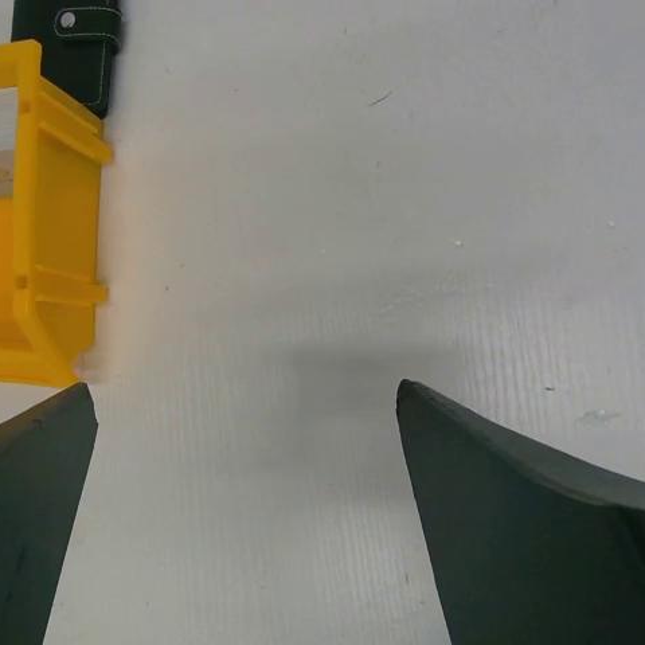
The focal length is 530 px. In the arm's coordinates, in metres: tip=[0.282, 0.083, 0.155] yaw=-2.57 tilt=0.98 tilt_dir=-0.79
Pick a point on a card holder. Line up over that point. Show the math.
Card holder: at (78, 34)
Going straight down, the gripper lands at: (326, 378)
Gap right in the picture ≈ -0.147 m
Gap up in the picture ≈ 0.211 m
Picture right, in the arm's axes = (cos(yaw), sin(yaw)) = (cos(-2.57), sin(-2.57)) = (-0.841, -0.541)
Picture up, in the arm's axes = (-sin(yaw), cos(yaw)) = (0.541, -0.841)
Move = gap right × picture right + gap up × picture up = -0.147 × (-0.841, -0.541) + 0.211 × (0.541, -0.841) = (0.238, -0.098) m
Target = tip + move = (0.282, 0.083) + (0.238, -0.098) = (0.520, -0.015) m
Distance to move = √(0.238² + (-0.098)²) = 0.257 m
Lined up to begin with (within 0.02 m)? 0.257 ≥ 0.02, so no
